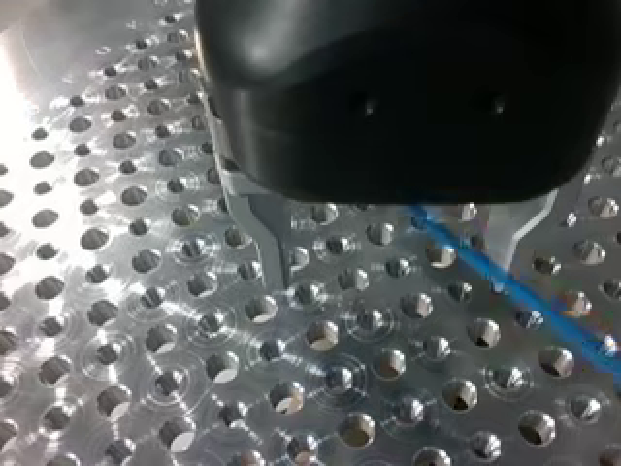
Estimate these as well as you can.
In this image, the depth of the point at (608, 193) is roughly 188 mm.
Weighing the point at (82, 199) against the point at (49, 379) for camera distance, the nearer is the point at (49, 379).
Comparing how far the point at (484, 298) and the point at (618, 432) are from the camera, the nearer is the point at (618, 432).
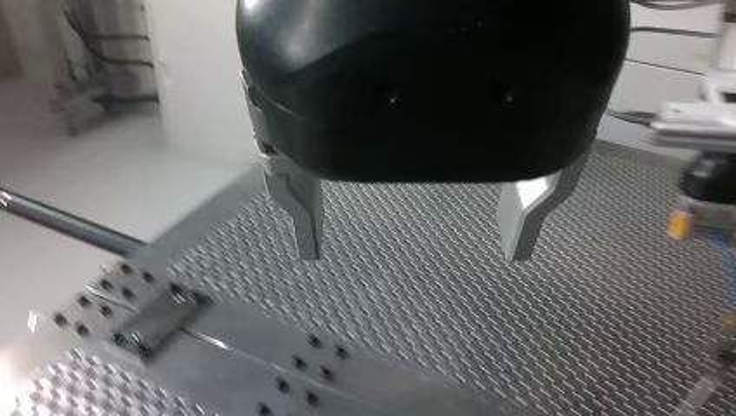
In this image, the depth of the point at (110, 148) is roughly 2314 mm.
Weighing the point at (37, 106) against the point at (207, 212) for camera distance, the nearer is the point at (207, 212).
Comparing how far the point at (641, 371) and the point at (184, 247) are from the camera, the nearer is the point at (641, 371).
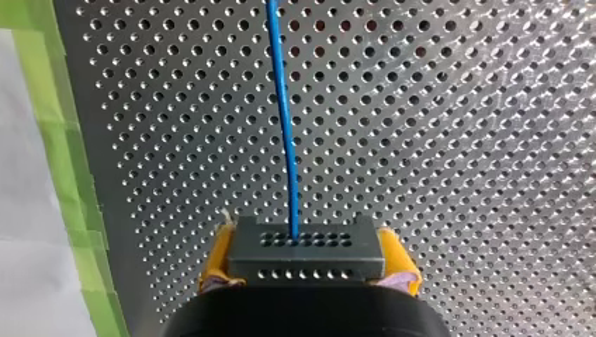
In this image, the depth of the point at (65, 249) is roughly 477 mm.
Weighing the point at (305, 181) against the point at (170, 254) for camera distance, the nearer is the point at (305, 181).
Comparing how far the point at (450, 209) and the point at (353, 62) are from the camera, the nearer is the point at (353, 62).
